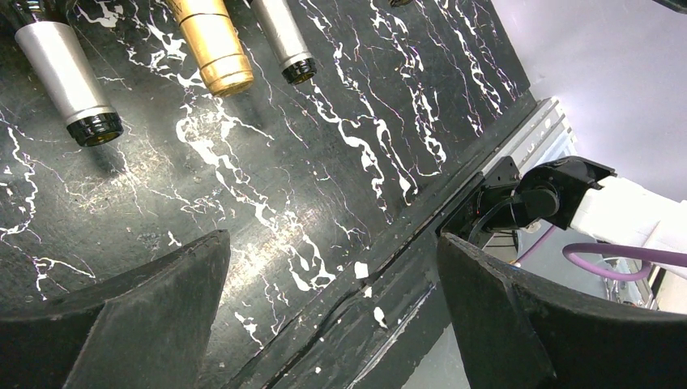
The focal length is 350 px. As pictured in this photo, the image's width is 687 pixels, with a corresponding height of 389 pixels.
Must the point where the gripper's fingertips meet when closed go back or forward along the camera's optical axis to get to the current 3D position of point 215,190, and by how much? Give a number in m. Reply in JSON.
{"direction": "forward", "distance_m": 0.175}

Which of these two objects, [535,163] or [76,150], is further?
[535,163]

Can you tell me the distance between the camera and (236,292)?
0.325 meters

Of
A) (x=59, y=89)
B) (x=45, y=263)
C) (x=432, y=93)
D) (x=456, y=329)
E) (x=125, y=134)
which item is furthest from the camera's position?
(x=432, y=93)

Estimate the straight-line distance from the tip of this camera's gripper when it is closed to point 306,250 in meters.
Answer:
0.220

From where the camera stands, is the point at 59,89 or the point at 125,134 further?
the point at 125,134

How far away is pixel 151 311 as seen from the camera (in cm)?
8.8

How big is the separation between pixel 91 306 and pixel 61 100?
0.189 metres

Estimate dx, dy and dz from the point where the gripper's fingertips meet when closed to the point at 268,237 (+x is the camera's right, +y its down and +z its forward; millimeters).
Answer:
(-65, 21, 196)

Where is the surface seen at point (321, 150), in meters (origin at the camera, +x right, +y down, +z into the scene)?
(-0.017, -0.052, 0.384)

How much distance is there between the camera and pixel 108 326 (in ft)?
0.235

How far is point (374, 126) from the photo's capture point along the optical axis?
42.4 cm

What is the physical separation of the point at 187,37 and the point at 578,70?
0.631 metres

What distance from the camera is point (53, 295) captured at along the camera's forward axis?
25.8cm

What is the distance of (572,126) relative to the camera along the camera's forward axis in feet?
2.093

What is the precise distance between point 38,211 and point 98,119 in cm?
11.2

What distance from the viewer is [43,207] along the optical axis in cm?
26.1

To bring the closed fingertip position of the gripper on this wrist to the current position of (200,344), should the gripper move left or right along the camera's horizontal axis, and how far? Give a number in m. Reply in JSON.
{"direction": "left", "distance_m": 0.045}

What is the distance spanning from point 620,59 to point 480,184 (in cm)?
29.8

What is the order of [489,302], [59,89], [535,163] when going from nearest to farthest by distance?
[489,302] → [59,89] → [535,163]

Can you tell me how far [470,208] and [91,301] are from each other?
0.476 meters

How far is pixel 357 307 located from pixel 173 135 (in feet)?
0.849

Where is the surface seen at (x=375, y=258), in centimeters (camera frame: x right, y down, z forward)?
(4.5, 7.1, 40.9)

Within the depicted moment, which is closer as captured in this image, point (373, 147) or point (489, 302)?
point (489, 302)

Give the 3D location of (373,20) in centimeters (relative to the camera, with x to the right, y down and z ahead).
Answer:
(4.6, -22.4, 44.0)

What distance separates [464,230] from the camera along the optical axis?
0.475 m

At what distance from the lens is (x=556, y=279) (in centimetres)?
58.0
